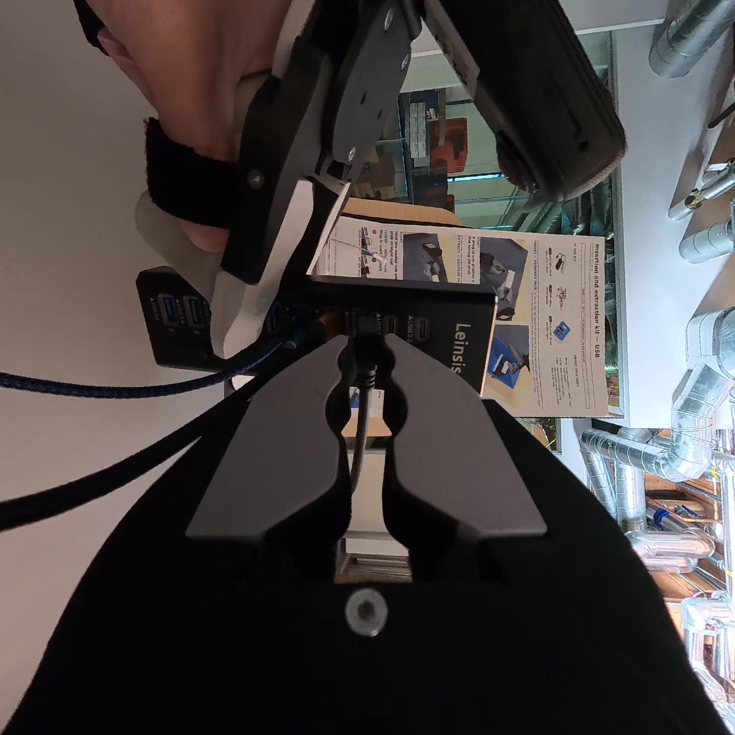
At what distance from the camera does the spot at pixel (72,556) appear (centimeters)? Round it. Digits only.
29
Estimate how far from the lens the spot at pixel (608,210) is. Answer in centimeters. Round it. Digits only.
326
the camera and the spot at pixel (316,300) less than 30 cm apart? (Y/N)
Y
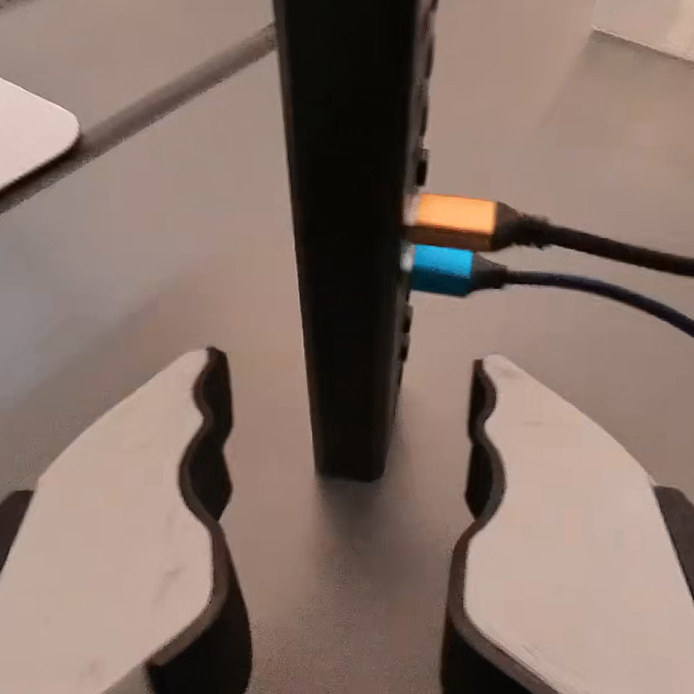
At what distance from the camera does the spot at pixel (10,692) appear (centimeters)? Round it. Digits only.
6
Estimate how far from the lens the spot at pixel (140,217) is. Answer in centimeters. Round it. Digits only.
31
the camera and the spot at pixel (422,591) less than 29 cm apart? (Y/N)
Y
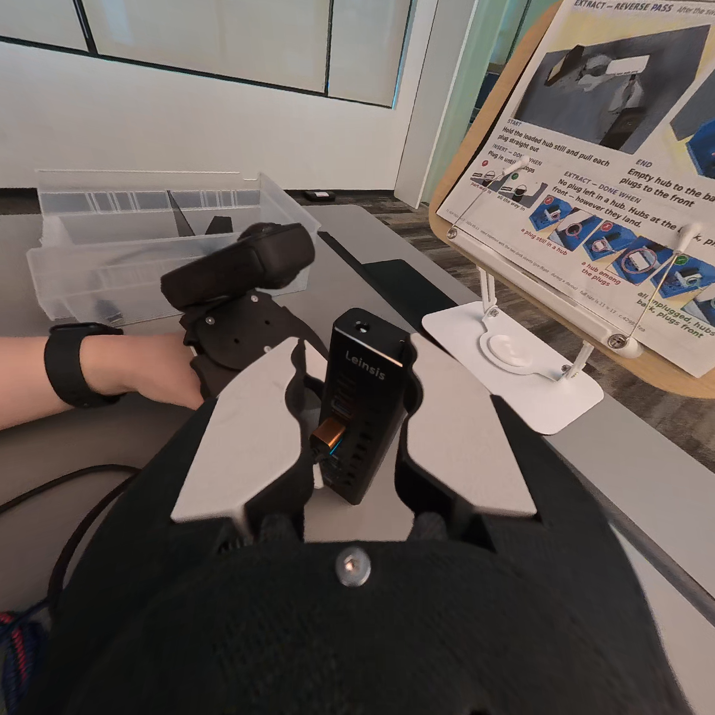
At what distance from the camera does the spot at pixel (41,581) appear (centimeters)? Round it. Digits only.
18
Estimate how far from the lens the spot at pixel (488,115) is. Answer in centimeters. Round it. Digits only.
33
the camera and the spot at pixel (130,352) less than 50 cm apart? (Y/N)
Y
